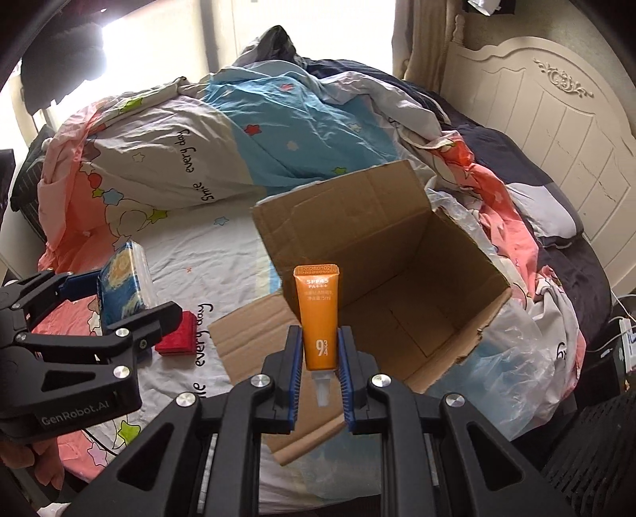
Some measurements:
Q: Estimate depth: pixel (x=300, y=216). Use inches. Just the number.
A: 10
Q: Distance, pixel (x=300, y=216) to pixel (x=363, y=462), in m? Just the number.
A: 0.30
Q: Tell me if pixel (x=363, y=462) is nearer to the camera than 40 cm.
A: yes
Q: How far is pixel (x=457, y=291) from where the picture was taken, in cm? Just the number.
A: 35
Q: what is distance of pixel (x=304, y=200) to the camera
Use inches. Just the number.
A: 10
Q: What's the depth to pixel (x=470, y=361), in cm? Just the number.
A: 33
